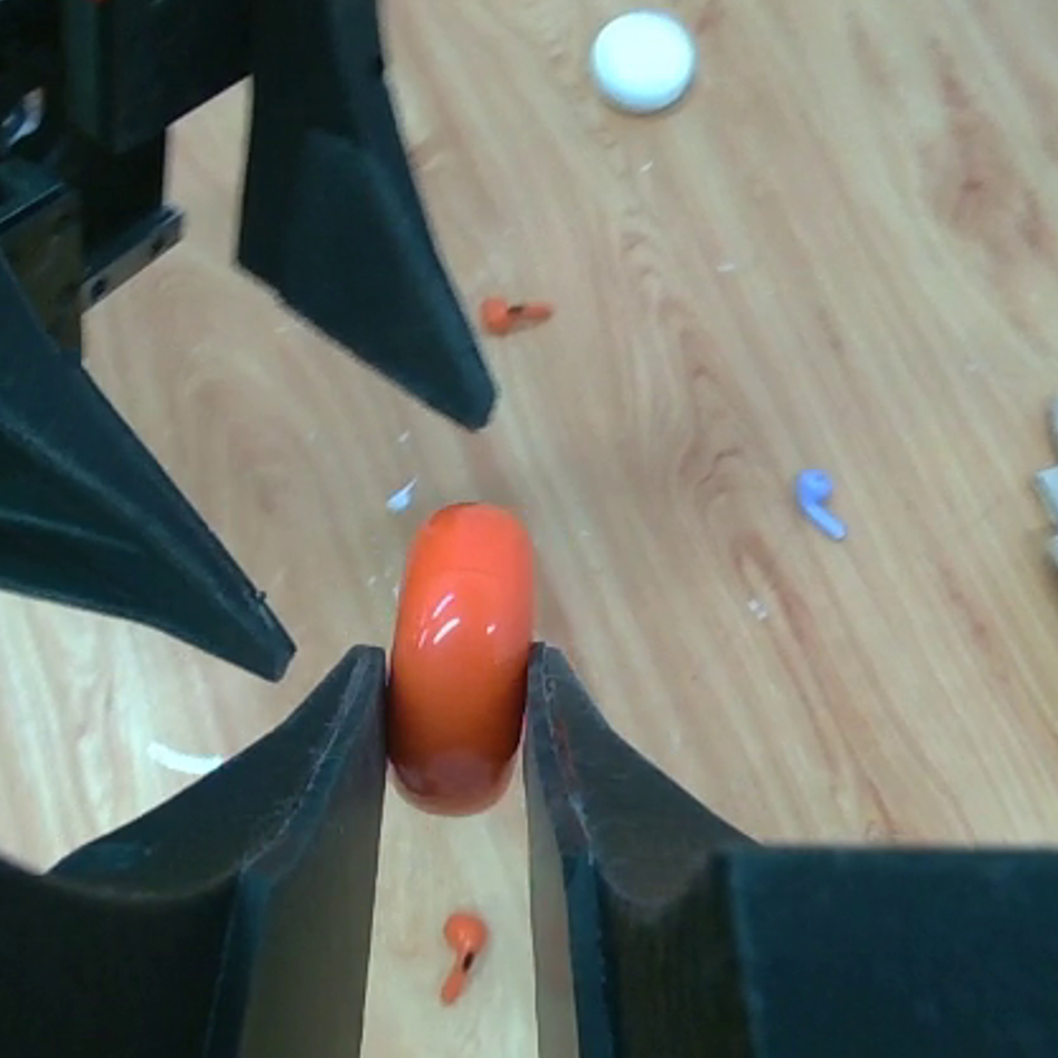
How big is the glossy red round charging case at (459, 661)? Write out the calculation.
True span ≈ 4.7 cm
Edge pixels: (441, 813), (479, 504)
Apparent span = √((479 − 441)² + (813 − 504)²) = 311 px
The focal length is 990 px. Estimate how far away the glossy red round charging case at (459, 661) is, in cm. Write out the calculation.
Distance = focal length × true span / apparent span = 990 × 4.7 / 311 = 15.0 cm
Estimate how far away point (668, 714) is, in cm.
40.9
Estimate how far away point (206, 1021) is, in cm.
5.7
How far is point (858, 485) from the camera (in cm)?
44.3
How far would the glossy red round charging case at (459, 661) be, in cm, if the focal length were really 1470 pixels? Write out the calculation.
Distance = focal length × true span / apparent span = 1470 × 4.7 / 311 = 22.2 cm
